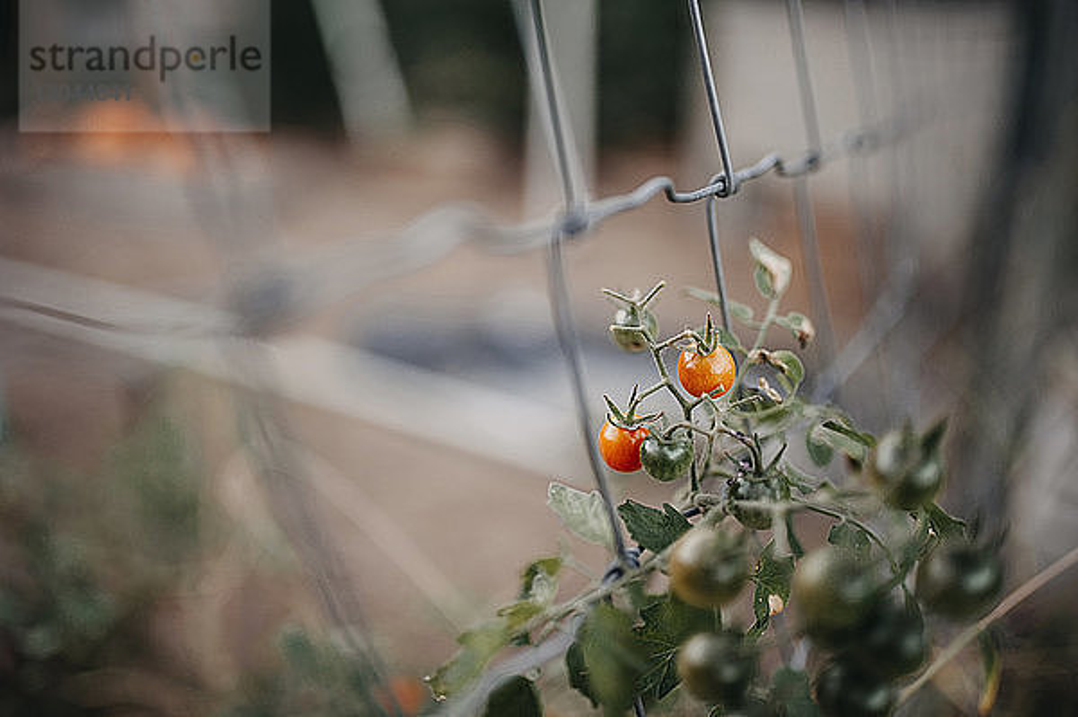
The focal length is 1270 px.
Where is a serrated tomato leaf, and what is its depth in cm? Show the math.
Position in the image: (669, 640)
Edge pixels: (644, 698), (685, 604)
Span in the image = √((685 - 644)² + (698 - 604)²) = 103 px
Physical span ≈ 3.0 cm
Distance = focal length · physical span / span in the image = 1270 · 3.0 / 103 = 37.0 cm
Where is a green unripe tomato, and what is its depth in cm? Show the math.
Position in the image: (834, 592)
Edge pixels: (818, 640), (845, 552)
Span in the image = √((845 - 818)² + (640 - 552)²) = 92 px
Physical span ≈ 2.3 cm
Distance = focal length · physical span / span in the image = 1270 · 2.3 / 92 = 31.8 cm
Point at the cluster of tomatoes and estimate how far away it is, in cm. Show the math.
Position in the image: (633, 432)
Edge pixels: (638, 469), (681, 351)
Span in the image = √((681 - 638)² + (469 - 351)²) = 126 px
Physical span ≈ 3.9 cm
Distance = focal length · physical span / span in the image = 1270 · 3.9 / 126 = 39.3 cm
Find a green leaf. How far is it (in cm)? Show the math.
Position in the image: (498, 628)
Edge pixels: (435, 694), (561, 559)
Span in the image = √((561 - 435)² + (694 - 559)²) = 185 px
Physical span ≈ 5.3 cm
Distance = focal length · physical span / span in the image = 1270 · 5.3 / 185 = 36.4 cm
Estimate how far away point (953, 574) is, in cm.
34.4
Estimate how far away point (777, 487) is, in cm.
38.0
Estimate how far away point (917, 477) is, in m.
0.326
